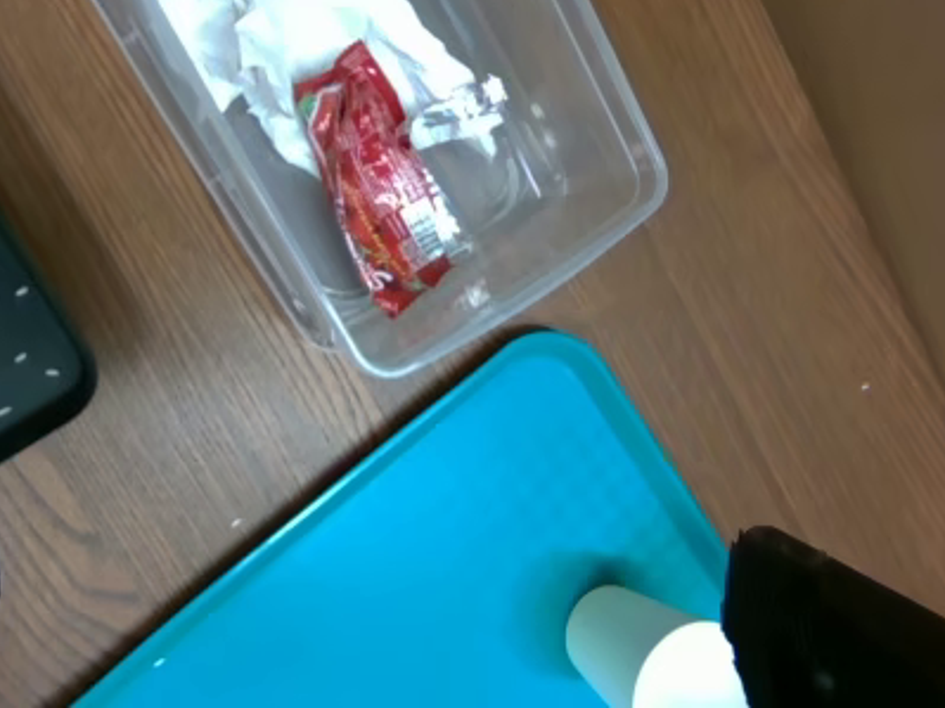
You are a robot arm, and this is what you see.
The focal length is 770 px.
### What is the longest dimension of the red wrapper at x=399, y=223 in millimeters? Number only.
122

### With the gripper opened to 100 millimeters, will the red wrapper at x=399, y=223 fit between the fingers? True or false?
True

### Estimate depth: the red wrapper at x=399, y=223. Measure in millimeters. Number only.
396

